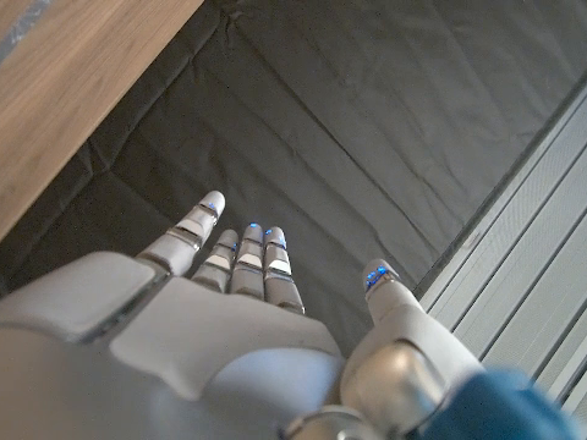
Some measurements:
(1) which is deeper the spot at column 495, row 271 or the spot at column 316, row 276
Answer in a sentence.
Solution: Looking at the spot at column 495, row 271 and the spot at column 316, row 276, the one further back is the spot at column 495, row 271.
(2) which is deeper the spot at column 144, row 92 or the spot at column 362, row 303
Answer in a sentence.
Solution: Looking at the spot at column 144, row 92 and the spot at column 362, row 303, the one further back is the spot at column 362, row 303.
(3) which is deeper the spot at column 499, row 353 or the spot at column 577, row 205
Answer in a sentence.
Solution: Looking at the spot at column 499, row 353 and the spot at column 577, row 205, the one further back is the spot at column 577, row 205.
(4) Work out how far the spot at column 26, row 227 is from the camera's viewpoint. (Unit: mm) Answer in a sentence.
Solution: The spot at column 26, row 227 has a depth from the camera of 548 millimeters.
